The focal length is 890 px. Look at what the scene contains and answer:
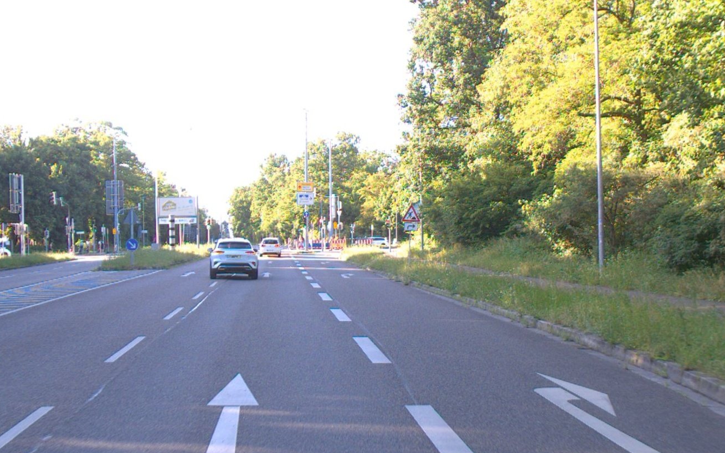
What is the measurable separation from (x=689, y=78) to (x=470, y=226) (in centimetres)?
3117

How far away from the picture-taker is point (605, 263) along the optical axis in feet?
89.4

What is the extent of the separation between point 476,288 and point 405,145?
152 feet

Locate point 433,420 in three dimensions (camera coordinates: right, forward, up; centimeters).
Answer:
(63, 783, -162)

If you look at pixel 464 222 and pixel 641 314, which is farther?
pixel 464 222

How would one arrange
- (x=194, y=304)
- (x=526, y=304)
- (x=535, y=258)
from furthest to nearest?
(x=535, y=258), (x=194, y=304), (x=526, y=304)

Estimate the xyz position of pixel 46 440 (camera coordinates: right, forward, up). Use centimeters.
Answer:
(-243, 688, -157)

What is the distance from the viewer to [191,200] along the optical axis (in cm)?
7354

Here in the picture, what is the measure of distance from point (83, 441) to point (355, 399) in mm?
2763

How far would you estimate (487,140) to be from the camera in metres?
55.2

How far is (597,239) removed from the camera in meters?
30.4

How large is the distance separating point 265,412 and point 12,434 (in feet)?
6.87

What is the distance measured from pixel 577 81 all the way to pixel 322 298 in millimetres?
12391

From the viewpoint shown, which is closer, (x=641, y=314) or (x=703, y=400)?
(x=703, y=400)

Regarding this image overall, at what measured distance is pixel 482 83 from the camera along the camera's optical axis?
5289 cm

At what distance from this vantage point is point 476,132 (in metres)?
57.9

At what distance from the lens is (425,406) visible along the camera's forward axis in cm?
838

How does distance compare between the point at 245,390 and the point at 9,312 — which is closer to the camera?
the point at 245,390

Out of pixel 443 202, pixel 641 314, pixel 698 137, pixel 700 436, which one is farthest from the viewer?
pixel 443 202

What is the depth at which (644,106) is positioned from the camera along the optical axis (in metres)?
35.5

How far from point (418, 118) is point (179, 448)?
180 ft

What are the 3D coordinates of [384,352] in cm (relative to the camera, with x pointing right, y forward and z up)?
(30, 1244, -167)

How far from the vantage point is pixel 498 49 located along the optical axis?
6102 cm
